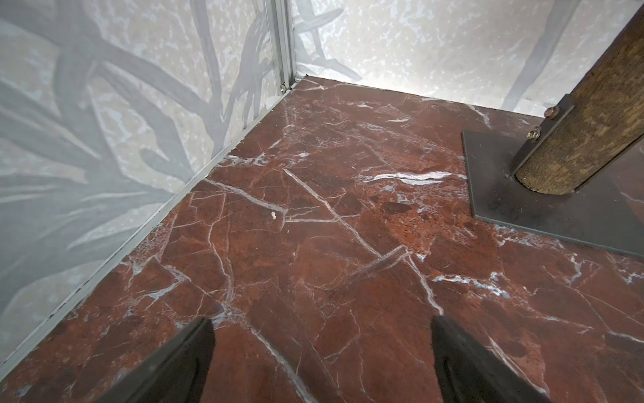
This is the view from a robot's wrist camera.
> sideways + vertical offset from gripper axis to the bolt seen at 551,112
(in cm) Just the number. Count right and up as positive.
[20.4, 6.3]
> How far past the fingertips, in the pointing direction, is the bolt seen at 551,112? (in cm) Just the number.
14.8
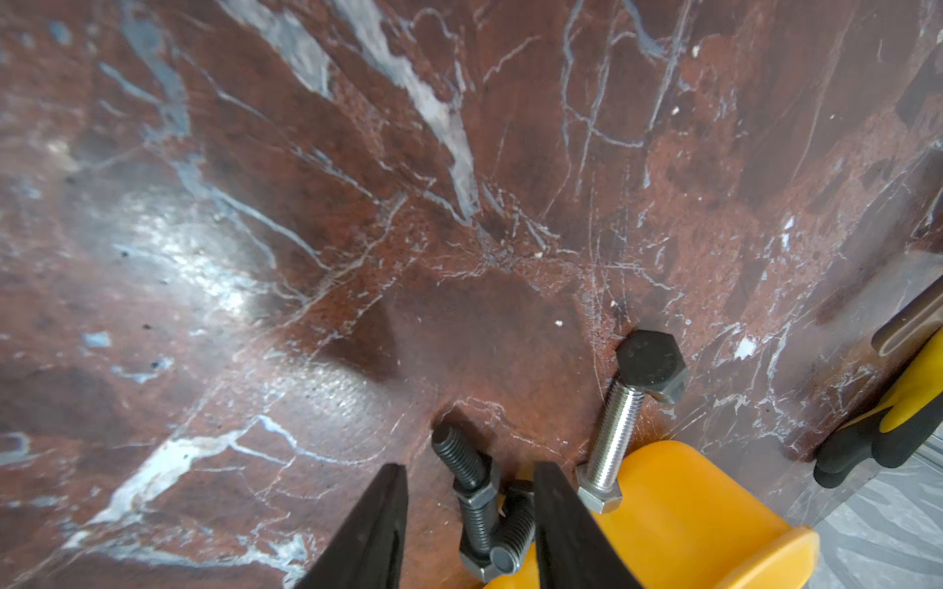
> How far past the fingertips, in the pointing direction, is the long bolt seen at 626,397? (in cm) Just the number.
5.0
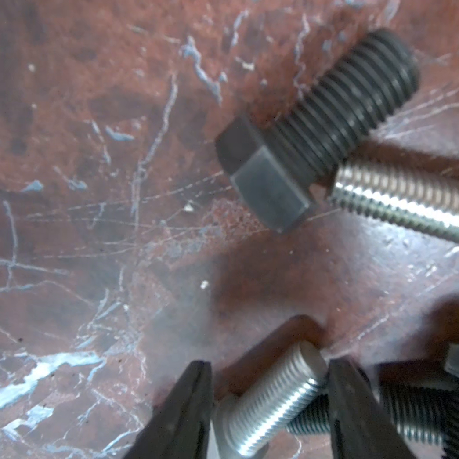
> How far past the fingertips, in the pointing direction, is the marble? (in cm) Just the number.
1.7
